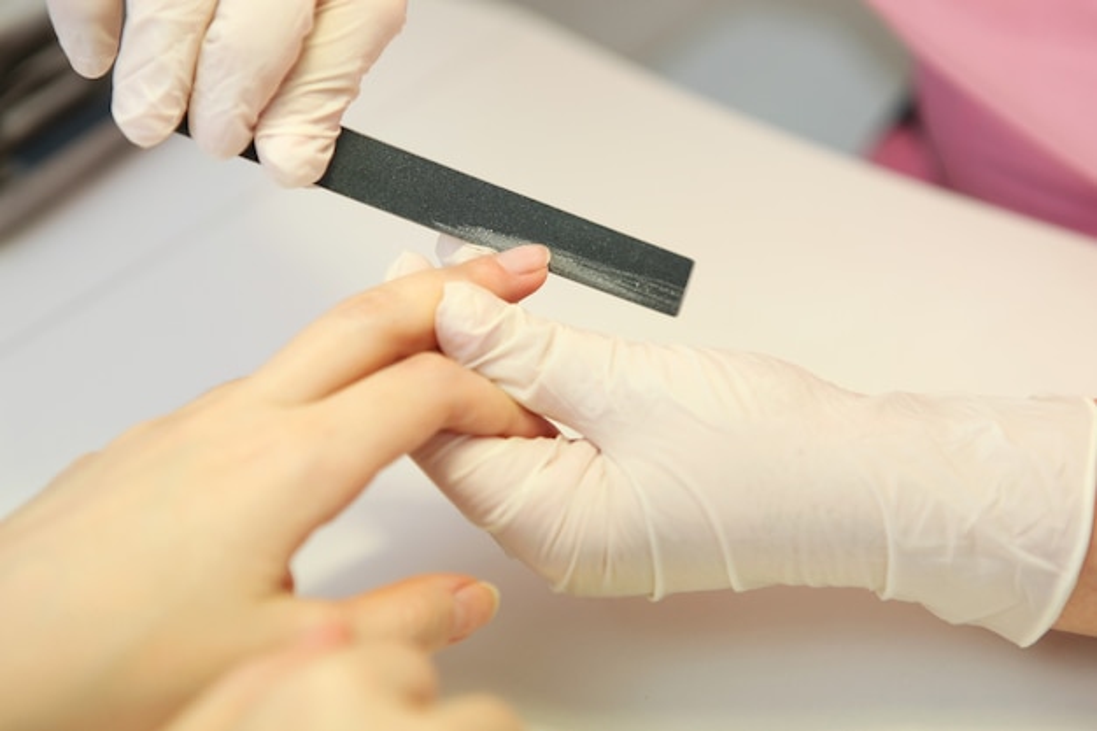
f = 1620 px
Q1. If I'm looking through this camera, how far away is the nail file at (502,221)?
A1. 398 mm

